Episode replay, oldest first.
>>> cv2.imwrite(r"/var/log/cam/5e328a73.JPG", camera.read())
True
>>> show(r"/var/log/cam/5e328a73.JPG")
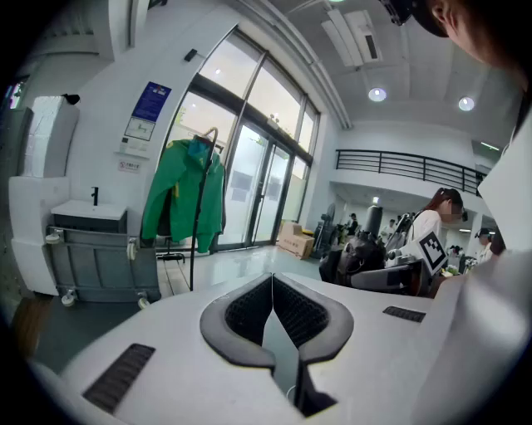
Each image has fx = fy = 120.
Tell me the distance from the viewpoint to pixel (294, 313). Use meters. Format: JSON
{"estimate_m": 0.075}
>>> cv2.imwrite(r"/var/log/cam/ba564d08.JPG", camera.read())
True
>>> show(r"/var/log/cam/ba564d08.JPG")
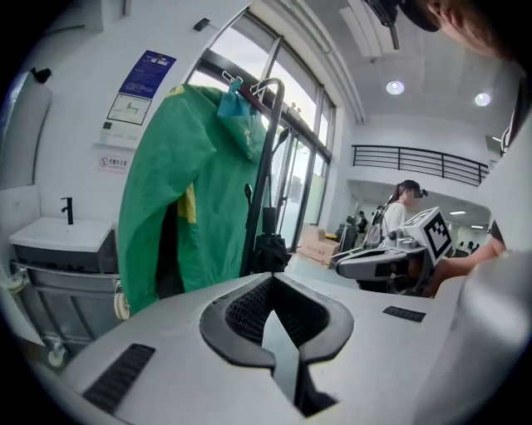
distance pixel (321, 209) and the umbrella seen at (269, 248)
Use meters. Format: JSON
{"estimate_m": 3.362}
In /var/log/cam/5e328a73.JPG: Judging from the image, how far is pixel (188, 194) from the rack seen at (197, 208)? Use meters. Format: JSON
{"estimate_m": 0.142}
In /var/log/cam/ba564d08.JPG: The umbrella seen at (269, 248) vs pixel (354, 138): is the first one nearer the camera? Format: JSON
{"estimate": true}
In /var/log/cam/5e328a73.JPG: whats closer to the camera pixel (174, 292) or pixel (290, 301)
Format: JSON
{"estimate": "pixel (290, 301)"}
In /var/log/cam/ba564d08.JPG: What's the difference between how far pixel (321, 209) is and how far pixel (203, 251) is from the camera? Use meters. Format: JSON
{"estimate_m": 3.000}
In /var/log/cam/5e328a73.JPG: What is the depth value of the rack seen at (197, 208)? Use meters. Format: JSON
{"estimate_m": 0.690}
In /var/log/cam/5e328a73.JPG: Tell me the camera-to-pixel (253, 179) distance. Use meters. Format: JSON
{"estimate_m": 2.401}
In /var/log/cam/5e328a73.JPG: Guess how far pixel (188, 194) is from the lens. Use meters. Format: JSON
{"estimate_m": 0.731}
